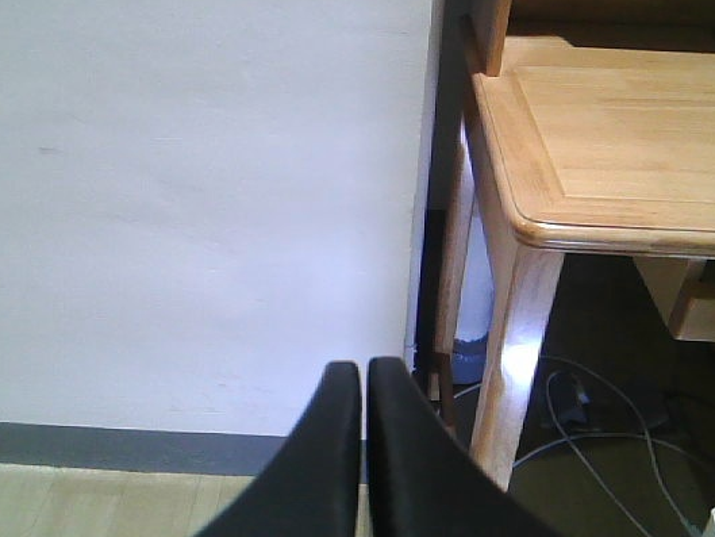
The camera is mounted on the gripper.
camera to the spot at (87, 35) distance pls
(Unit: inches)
28.4

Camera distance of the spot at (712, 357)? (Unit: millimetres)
1454

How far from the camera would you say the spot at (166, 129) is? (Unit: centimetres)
78.6

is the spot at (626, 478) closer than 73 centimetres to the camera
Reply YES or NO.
NO

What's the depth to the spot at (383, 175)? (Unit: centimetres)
80.9

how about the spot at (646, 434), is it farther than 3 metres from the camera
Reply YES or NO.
NO

